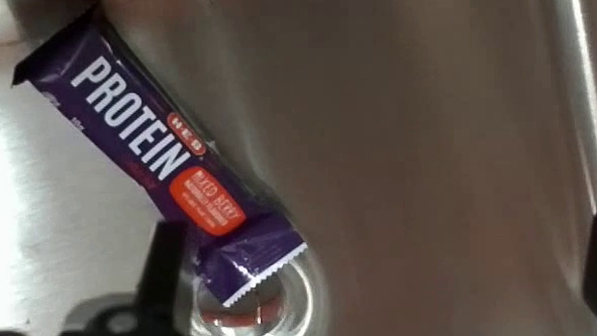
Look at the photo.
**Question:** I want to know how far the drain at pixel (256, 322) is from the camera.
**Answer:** In this image, the depth of the drain at pixel (256, 322) is roughly 14.0 in.

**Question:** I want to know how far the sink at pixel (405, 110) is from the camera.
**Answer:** In this image, the depth of the sink at pixel (405, 110) is roughly 13.0 in.

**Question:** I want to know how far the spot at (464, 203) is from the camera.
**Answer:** In this image, the depth of the spot at (464, 203) is roughly 13.6 in.

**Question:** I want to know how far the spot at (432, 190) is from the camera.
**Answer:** In this image, the depth of the spot at (432, 190) is roughly 13.5 in.

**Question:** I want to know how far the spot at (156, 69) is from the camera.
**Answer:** In this image, the depth of the spot at (156, 69) is roughly 12.4 in.

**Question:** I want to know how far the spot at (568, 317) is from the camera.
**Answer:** In this image, the depth of the spot at (568, 317) is roughly 14.4 in.

